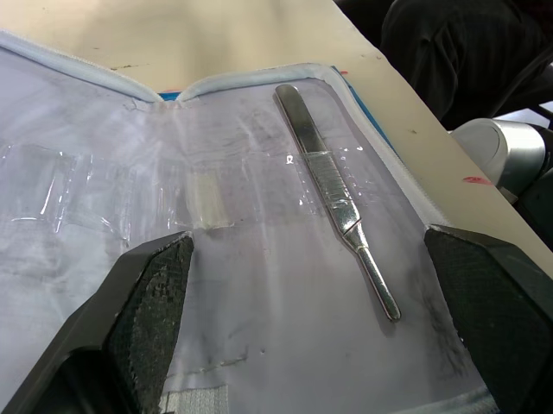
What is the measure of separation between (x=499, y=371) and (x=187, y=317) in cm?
7.2

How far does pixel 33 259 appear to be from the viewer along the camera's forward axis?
88mm

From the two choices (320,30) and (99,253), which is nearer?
(99,253)

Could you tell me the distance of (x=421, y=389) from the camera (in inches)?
3.00

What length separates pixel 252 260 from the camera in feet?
0.33

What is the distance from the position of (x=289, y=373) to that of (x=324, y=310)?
1.8 centimetres

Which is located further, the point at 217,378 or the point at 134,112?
the point at 134,112

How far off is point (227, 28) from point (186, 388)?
240 millimetres

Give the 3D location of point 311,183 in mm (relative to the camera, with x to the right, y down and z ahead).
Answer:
(12, -8, 122)

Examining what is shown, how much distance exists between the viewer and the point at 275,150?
0.13 metres

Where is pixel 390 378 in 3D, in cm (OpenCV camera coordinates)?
(2.6, 4.0, 7.8)

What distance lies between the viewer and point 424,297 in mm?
92

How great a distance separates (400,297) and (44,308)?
91 millimetres

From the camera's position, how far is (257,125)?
0.476 feet

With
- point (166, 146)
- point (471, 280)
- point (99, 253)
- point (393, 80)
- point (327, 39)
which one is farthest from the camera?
point (327, 39)

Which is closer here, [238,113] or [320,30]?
[238,113]

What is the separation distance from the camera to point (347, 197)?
11.7cm

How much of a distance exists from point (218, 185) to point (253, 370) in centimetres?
6.4

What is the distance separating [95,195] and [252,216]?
0.167 feet

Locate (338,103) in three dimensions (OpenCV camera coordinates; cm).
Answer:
(2.8, -4.8, 15.7)

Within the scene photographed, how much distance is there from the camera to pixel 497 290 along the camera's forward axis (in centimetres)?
6.7

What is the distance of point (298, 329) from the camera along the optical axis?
0.09 meters

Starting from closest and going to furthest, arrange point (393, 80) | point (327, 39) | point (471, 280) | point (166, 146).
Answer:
point (471, 280) < point (166, 146) < point (393, 80) < point (327, 39)
